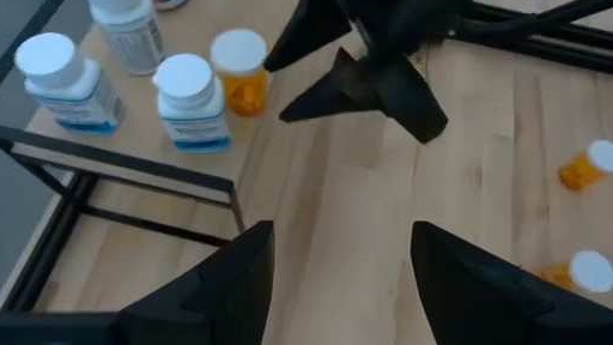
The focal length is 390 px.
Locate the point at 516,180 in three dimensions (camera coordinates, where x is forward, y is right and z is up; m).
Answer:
(0.521, 0.287, -0.011)

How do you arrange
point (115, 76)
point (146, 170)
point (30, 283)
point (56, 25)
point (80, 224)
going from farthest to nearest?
1. point (56, 25)
2. point (80, 224)
3. point (30, 283)
4. point (115, 76)
5. point (146, 170)

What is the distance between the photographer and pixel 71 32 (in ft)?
5.48

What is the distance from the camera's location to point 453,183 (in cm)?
51.2

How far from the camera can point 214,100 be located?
29.0 cm

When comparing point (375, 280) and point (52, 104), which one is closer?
point (52, 104)

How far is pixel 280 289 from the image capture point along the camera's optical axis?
0.44 metres

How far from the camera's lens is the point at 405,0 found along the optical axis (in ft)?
0.74

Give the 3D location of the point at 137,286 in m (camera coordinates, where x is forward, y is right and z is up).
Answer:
(0.431, -0.188, -0.127)

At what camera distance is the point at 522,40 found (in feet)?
2.02

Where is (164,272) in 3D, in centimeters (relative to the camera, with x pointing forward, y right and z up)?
(43.9, -16.0, -11.3)

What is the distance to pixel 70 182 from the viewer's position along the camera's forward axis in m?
0.46

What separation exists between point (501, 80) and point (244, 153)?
0.46m

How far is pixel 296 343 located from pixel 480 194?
0.30 m

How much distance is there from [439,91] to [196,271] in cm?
56.9

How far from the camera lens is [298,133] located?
0.53m

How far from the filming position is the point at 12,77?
5.090 feet

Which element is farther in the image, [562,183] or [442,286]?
[562,183]

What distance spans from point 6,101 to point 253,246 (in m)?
1.84

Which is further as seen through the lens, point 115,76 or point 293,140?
point 293,140

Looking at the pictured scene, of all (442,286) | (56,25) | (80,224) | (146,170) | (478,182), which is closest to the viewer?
(442,286)

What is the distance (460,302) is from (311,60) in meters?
0.54

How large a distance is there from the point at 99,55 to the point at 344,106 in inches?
10.36
